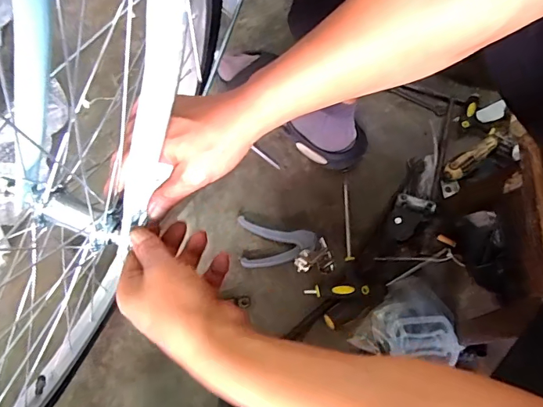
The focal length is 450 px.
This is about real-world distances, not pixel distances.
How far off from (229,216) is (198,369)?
40.3 cm

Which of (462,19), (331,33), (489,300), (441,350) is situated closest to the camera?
(462,19)

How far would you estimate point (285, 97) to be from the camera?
0.344 meters

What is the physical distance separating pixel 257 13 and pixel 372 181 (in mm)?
368

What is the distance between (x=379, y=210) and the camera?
72.4 centimetres

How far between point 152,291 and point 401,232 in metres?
0.450

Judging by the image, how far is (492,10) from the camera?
0.281 metres

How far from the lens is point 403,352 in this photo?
60.3 centimetres

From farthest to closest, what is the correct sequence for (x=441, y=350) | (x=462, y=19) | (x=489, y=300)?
(x=489, y=300) → (x=441, y=350) → (x=462, y=19)

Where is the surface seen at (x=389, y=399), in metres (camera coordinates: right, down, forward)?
(0.068, 0.113, 0.258)

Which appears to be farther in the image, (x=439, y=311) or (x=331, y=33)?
(x=439, y=311)

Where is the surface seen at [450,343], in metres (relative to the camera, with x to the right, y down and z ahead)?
(0.246, 0.192, 0.613)

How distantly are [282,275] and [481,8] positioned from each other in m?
0.473

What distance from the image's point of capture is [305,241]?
2.158 ft

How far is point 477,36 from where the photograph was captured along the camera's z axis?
0.295 metres

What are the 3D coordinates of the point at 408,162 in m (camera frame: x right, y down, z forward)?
(0.230, -0.069, 0.750)

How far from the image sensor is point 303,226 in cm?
70.2

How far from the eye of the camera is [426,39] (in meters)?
0.304

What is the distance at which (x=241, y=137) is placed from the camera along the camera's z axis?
36.0 cm

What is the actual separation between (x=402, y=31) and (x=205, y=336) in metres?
0.248

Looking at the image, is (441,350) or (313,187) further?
(313,187)

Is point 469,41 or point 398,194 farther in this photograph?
point 398,194

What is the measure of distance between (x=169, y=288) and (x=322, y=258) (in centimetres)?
37.6
